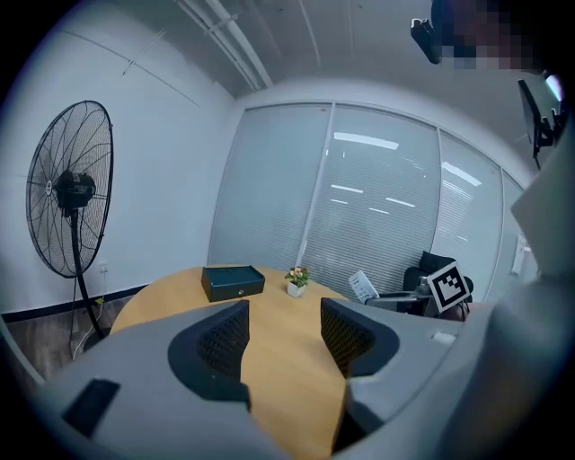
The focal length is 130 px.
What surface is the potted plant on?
A light wooden table
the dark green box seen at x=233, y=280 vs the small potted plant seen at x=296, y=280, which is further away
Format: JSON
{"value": "small potted plant"}
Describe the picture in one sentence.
A gripper reaches over a wooden table holding a dark green box and a small potted plant, with a large black standing fan on the left and glass panels with blinds behind.
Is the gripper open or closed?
Open
